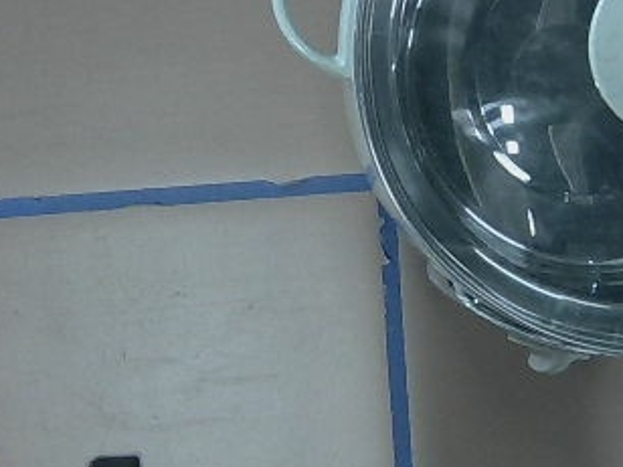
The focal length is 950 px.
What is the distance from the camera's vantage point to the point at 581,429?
518 mm

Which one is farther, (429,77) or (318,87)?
(318,87)

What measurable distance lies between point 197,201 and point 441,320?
0.15 metres

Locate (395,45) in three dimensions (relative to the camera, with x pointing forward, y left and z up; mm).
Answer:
(376, -33, 75)

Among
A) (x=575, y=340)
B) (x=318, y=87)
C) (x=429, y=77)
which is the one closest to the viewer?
(x=575, y=340)

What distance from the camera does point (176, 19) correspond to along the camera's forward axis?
0.50 meters

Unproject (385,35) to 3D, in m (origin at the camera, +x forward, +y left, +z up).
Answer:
(0.373, -0.029, 0.078)

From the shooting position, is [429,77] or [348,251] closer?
[429,77]

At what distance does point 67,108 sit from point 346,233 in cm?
16.3

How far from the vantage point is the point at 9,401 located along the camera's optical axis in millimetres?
535

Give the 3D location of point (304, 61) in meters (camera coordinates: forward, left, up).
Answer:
(0.503, 0.004, 0.091)

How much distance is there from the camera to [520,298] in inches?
14.80

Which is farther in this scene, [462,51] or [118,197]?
[118,197]

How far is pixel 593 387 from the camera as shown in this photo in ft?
1.69

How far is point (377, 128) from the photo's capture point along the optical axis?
1.215 ft

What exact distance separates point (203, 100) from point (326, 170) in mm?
76

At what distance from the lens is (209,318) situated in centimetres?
52.3

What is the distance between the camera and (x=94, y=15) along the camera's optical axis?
506mm

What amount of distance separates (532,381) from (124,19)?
294 mm

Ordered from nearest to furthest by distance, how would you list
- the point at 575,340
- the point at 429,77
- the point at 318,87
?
1. the point at 575,340
2. the point at 429,77
3. the point at 318,87

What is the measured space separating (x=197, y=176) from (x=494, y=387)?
19.9cm

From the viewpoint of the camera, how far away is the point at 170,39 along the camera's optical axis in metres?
0.51

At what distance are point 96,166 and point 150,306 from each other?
81 mm
